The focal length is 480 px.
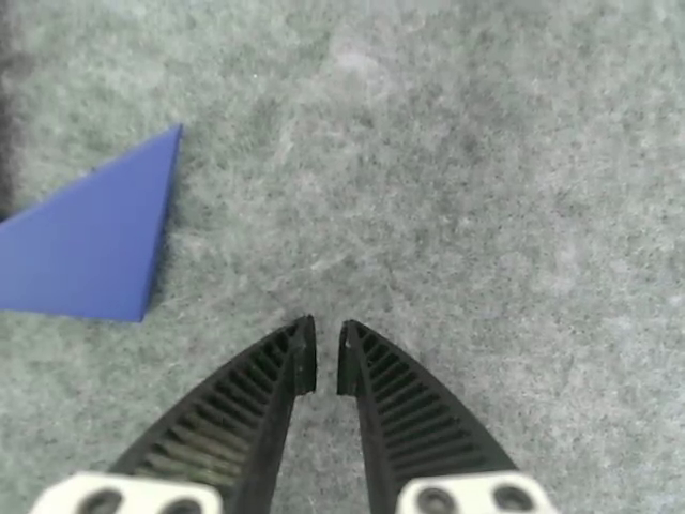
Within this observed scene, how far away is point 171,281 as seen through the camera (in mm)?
123

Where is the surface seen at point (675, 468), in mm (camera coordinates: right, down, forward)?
(108, 69, 154)

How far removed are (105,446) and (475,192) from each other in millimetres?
118

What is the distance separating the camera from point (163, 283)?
12.2 cm

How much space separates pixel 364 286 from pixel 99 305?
0.214 ft

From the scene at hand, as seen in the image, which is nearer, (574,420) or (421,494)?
(421,494)

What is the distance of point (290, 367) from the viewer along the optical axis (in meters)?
0.104

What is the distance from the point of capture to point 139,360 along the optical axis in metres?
0.122

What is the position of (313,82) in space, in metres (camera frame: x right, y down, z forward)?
(-0.006, -0.044, 0.129)

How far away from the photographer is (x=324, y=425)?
13.0 cm

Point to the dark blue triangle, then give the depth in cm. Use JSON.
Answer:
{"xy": [90, 241], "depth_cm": 10.8}

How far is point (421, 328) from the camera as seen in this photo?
0.136 meters

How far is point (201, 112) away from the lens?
12.4 cm

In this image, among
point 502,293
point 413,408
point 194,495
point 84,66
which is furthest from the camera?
point 502,293

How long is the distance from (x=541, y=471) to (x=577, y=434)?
0.016 meters

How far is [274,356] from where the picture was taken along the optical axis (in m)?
0.108

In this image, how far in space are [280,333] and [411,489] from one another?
0.156 ft

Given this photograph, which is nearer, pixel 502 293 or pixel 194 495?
pixel 194 495
